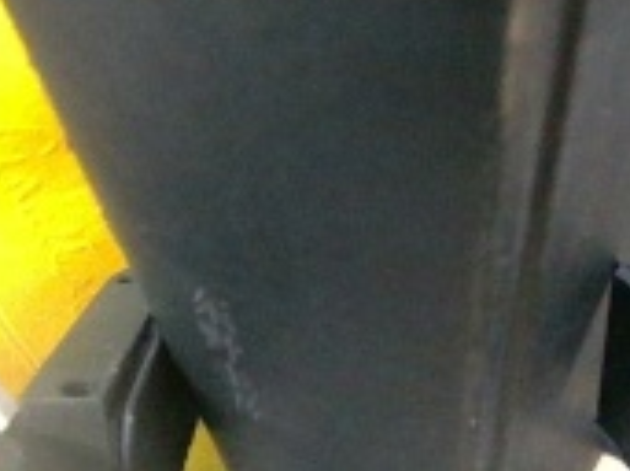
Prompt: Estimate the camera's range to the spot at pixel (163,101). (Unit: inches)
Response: Roughly 2.0 inches.

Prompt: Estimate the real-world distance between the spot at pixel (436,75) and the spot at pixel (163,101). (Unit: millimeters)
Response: Around 19 millimeters, point to point.

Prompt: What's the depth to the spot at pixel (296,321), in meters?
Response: I'd estimate 0.062 meters.

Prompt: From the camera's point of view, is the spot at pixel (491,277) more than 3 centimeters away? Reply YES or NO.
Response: YES

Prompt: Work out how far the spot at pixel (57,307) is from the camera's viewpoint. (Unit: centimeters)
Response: Approximately 12.5 centimeters.

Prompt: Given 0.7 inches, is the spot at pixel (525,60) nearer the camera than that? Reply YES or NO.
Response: NO

